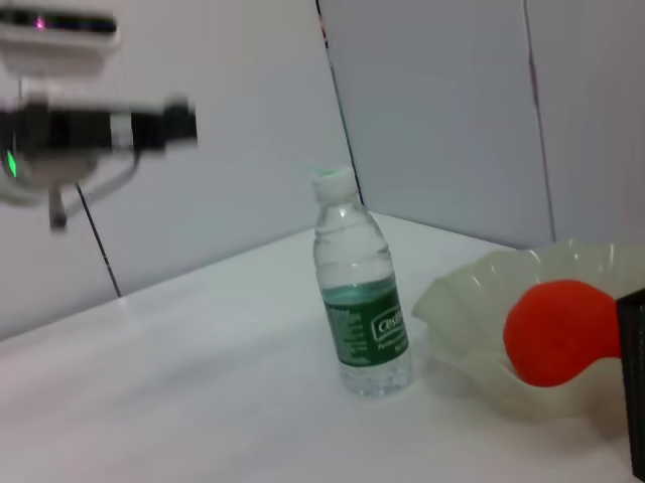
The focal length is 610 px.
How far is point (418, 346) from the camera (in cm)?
54.2
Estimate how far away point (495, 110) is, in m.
0.66
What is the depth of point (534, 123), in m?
0.61
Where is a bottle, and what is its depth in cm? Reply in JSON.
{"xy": [355, 269], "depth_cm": 45.2}
